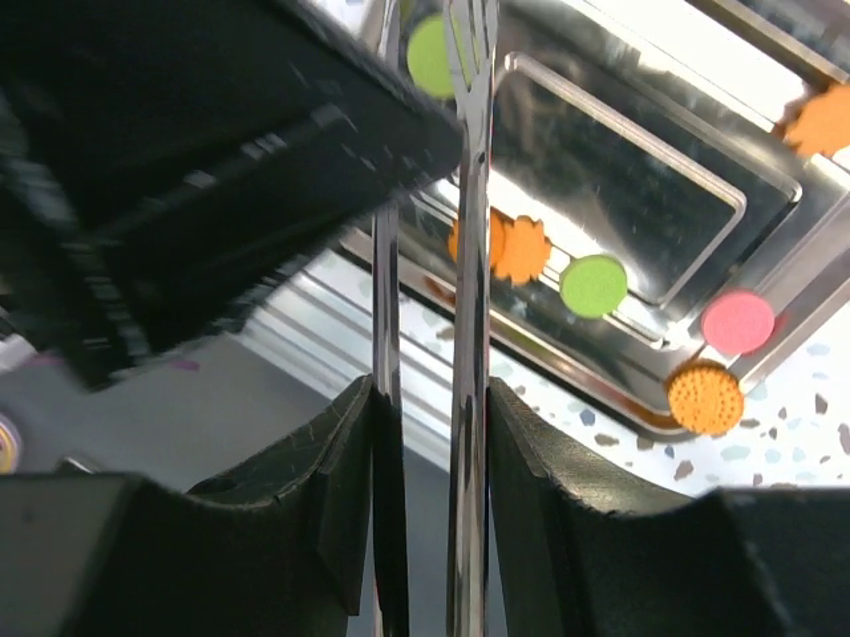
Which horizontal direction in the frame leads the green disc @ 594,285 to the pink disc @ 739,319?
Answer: right
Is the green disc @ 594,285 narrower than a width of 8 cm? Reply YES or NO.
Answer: YES
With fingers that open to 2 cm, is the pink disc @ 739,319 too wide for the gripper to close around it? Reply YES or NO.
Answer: YES
